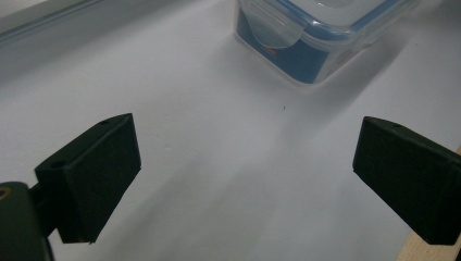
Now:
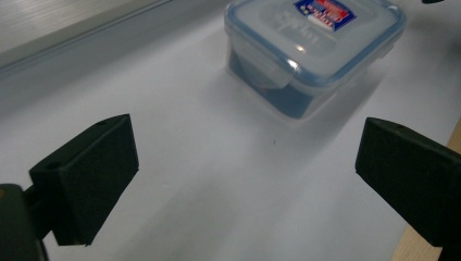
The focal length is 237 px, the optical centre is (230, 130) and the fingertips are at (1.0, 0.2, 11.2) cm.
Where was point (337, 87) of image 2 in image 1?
[354, 41]
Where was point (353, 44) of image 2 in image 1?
out of view
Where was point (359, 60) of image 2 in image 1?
[381, 11]
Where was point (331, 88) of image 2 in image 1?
[347, 42]
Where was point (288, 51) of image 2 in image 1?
[300, 4]
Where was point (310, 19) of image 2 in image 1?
out of view
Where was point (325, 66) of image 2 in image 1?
[341, 18]
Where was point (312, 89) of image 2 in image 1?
[326, 43]
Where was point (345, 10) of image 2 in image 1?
out of view
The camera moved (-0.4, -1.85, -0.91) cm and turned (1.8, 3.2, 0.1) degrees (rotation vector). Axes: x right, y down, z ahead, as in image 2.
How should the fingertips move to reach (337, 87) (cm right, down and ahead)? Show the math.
In image 1: (354, 41)
Lens distortion: small
Without the rotation = (354, 41) rotated by (-1.8, -3.2, -0.1) degrees = (336, 51)
Disparity in y = 51 − 87 = -36 px
Pixels from centre = 51 − 130 = -79 px
Depth = (focal length × move down − pixels from centre × move ahead) / disparity = (237 × (-1.85) − (-79) × (-0.91)) / (-36) = (-438.45 − 71.89) / (-36) = -510.34 / (-36) = 14.2 cm
Right of the camera = (x − centre x) × depth / focal length = (337 − 230) × 14.2 / 237 = 6.4 cm
Down from the camera = (y − centre y) × depth / focal length = (87 − 130) × 14.2 / 237 = -2.6 cm
From the fingertips = (right, down, depth) − fingertips = (6.4, -2.6, 14.2) − (1.0, 0.2, 11.2) = (5.4, -2.8, 3.0) cm
Would the fingertips close on that exact spot? no
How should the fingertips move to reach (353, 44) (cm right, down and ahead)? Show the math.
In image 1: out of view, so can't triangulate
Depth ≈ 15.2 cm
Right of the camera = (x − centre x) × depth / focal length = (353 − 230) × 15.2 / 237 = 7.9 cm
Down from the camera = (y − centre y) × depth / focal length = (44 − 130) × 15.2 / 237 = -5.5 cm
From the fingertips = (right, down, depth) − fingertips = (7.9, -5.5, 15.2) − (1.0, 0.2, 11.2) = (6.9, -5.7, 4.0) cm
Would the fingertips close on that exact spot? no
